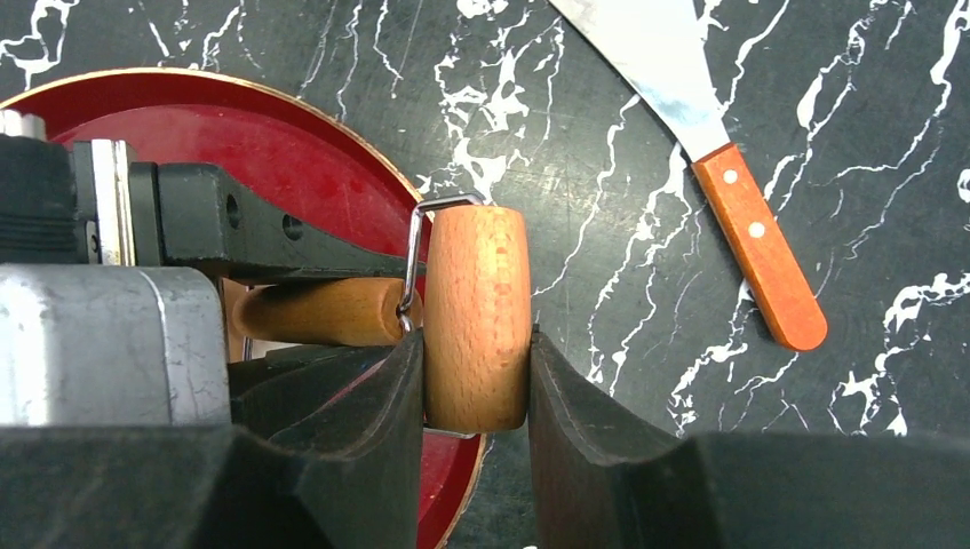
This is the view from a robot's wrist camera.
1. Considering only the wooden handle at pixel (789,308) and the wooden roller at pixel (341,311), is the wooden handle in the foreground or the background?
the background
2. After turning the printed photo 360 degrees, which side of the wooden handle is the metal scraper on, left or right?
left
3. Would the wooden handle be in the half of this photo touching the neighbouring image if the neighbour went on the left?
no
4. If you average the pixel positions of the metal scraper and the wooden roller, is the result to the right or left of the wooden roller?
right
